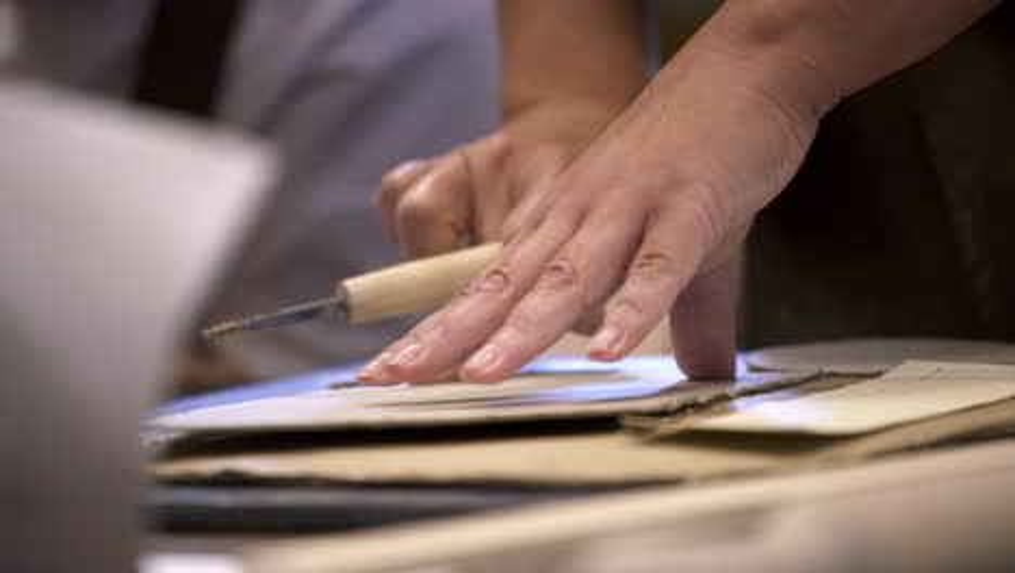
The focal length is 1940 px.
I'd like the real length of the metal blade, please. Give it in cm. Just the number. 5
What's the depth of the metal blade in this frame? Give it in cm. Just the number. 69
